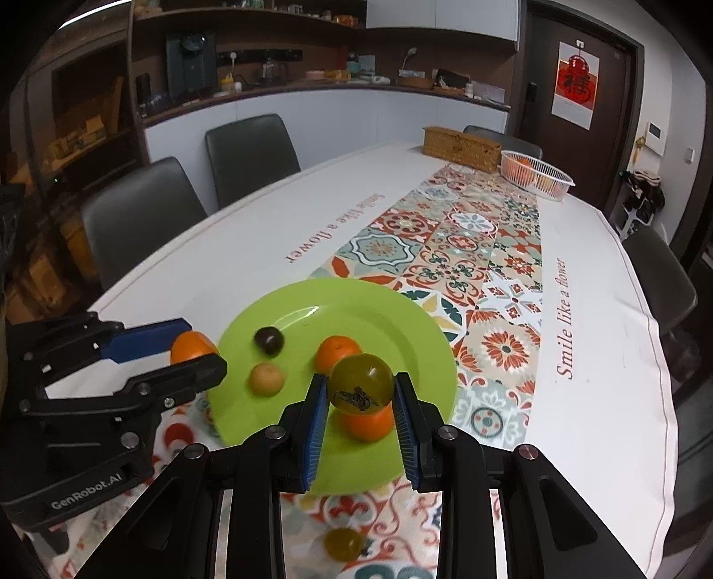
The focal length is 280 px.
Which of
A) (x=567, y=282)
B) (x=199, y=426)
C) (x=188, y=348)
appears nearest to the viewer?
(x=188, y=348)

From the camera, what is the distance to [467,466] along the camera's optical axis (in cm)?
6.1

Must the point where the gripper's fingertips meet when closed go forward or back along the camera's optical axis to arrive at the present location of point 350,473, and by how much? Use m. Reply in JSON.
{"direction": "forward", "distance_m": 0.037}

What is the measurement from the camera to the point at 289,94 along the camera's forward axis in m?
0.942

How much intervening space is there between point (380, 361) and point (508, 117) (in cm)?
186.9

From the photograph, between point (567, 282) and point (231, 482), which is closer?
point (231, 482)

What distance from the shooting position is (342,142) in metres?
1.408

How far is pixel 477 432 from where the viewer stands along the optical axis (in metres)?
0.202

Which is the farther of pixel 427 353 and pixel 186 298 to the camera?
pixel 186 298

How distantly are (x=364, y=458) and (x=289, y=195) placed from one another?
0.511 metres

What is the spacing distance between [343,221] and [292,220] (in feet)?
0.285

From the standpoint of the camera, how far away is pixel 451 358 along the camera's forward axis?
23.2cm

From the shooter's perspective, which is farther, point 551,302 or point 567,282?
point 567,282

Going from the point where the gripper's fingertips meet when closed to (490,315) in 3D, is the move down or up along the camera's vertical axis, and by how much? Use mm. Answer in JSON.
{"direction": "up", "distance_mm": 26}

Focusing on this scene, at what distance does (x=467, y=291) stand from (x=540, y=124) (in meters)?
2.088

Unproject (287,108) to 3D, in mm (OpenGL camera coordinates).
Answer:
(-334, 900, -982)

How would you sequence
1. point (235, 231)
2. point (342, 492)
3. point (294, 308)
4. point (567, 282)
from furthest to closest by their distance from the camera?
point (235, 231) > point (567, 282) > point (294, 308) > point (342, 492)

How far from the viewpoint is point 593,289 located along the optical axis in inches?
13.67

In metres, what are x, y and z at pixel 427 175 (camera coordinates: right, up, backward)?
(0.173, 0.339, -0.641)

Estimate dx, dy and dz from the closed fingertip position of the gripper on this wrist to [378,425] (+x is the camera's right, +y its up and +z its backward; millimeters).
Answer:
(11, -47, -51)

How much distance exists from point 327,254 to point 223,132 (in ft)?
2.680

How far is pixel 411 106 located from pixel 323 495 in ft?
6.518

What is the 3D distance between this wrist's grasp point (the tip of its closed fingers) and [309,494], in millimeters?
115

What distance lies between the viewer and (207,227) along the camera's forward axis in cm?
43.8

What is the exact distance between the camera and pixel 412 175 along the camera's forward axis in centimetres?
63.3

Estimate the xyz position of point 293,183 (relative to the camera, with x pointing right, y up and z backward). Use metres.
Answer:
(-0.156, 0.283, -0.576)

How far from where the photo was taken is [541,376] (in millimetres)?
239
